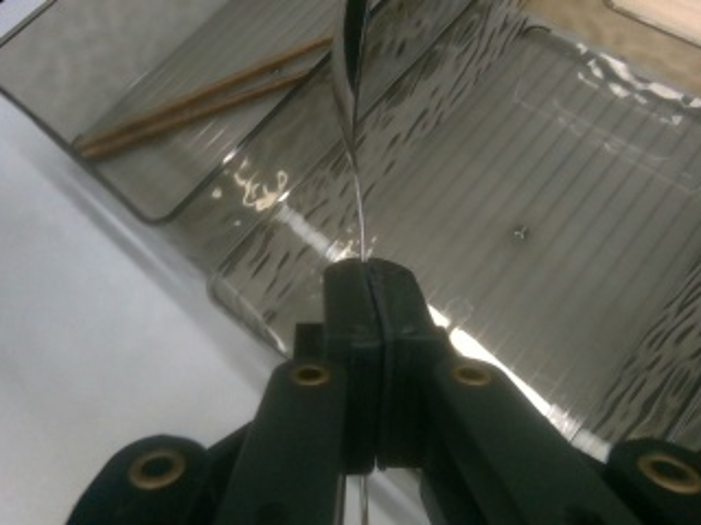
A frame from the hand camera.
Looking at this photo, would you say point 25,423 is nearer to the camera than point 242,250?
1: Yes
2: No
2
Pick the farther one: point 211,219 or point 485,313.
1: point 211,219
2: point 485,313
2
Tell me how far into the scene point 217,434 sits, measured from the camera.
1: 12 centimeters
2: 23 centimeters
2
